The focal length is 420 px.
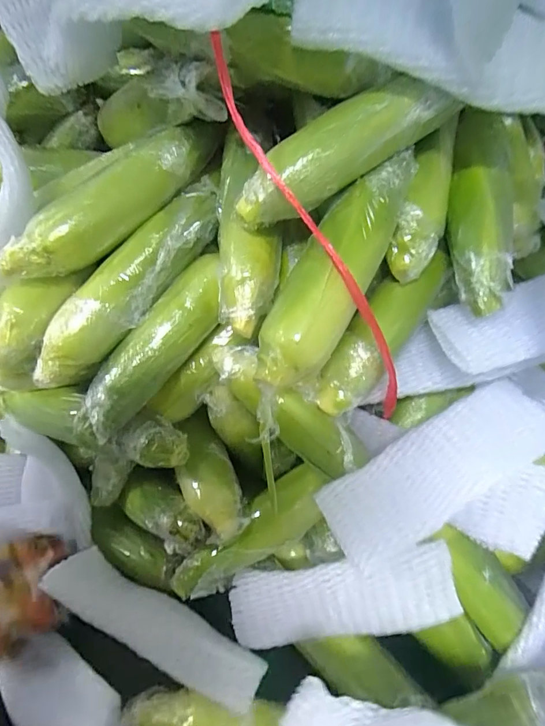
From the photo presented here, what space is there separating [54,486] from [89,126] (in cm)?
36.9

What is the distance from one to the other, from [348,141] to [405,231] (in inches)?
3.61

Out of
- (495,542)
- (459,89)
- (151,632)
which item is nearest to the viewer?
(459,89)

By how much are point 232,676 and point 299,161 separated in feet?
1.384

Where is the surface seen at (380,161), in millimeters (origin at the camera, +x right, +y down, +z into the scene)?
(84, -157, 329)

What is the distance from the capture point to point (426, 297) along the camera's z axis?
1.253 feet

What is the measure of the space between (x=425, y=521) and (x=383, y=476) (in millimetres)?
46

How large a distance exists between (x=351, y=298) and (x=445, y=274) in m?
0.124

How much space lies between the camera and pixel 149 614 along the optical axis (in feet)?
1.303

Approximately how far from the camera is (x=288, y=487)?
1.348ft

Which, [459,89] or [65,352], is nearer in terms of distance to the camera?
[459,89]

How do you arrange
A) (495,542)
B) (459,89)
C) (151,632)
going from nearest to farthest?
(459,89) < (495,542) < (151,632)

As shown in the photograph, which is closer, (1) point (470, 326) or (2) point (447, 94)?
(2) point (447, 94)

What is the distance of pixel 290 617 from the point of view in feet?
1.294

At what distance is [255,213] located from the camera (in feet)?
1.040

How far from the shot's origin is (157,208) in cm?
36.7

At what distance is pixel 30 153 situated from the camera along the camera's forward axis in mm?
439

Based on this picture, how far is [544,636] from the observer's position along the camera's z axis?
14.67 inches

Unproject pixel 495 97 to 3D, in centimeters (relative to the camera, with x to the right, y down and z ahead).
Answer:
(15.3, -18.3, 29.3)

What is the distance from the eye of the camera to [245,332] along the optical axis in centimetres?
34.1

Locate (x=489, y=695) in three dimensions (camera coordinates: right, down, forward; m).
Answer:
(0.178, 0.272, 0.348)

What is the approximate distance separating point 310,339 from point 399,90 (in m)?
0.198

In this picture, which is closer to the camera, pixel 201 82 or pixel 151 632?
pixel 201 82
